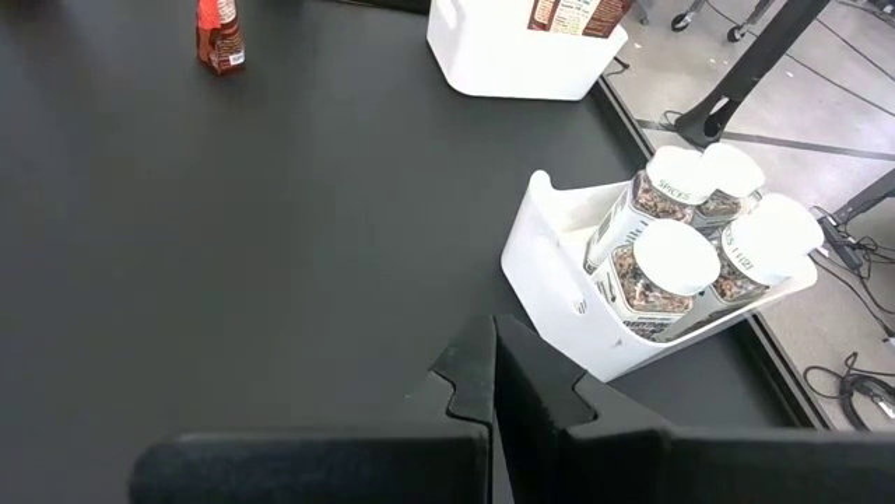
- How broad is the white lid located at (676,256)?
- Just about 4.3 centimetres.
- How wide does the jar located at (650,277) measure?
- That'd be about 6.5 centimetres.
- The jar located at (650,277) and the white bin located at (505,60): distance?
- It comes to 30.5 centimetres.
- Need to know the nearer one: the white lid located at (676,256) or the white bin located at (505,60).
- The white lid sits closer.
